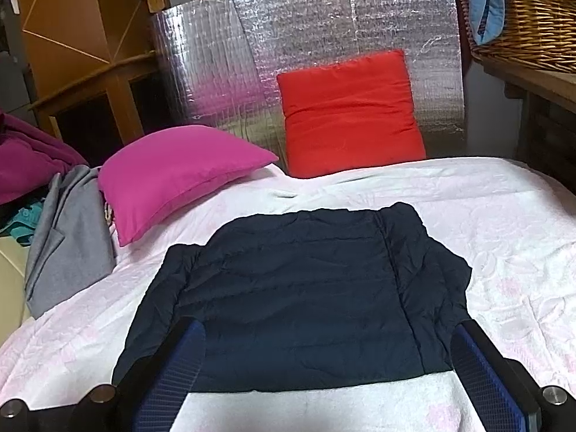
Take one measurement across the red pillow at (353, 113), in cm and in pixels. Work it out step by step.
Physical span ≈ 39.8 cm
Edge pixels: (285, 124), (413, 104)
Span in the image = √((413 − 285)² + (124 − 104)²) = 130 px
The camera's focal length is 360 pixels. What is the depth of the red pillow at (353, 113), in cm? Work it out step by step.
Depth = focal length × physical span / span in the image = 360 × 39.8 / 130 = 110.2 cm
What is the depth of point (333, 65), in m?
1.09
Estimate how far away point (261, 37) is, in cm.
106.7
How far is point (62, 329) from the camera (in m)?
0.58
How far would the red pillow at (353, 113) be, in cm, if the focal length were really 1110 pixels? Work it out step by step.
Depth = focal length × physical span / span in the image = 1110 × 39.8 / 130 = 339.8 cm
